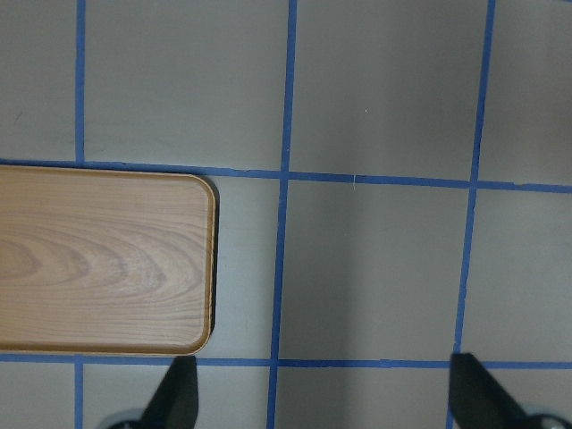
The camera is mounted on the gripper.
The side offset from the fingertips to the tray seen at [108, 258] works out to 0.231 meters left.
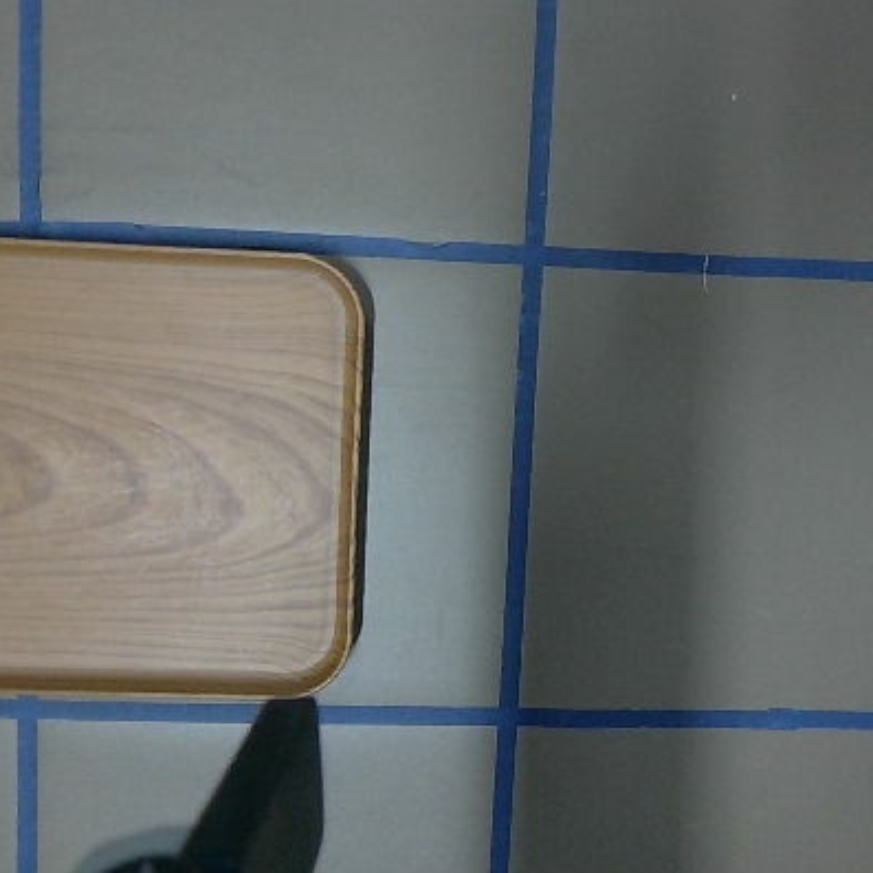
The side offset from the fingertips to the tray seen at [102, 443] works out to 0.231 meters left.
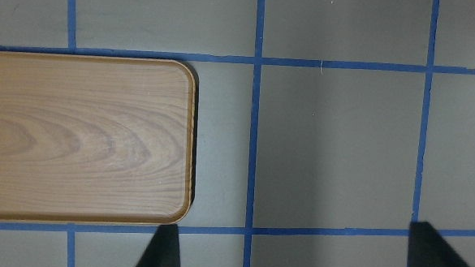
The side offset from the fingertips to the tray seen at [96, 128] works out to 0.234 meters left.
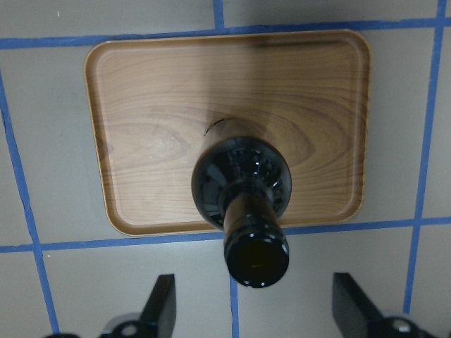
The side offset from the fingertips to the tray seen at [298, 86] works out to 0.067 meters right.
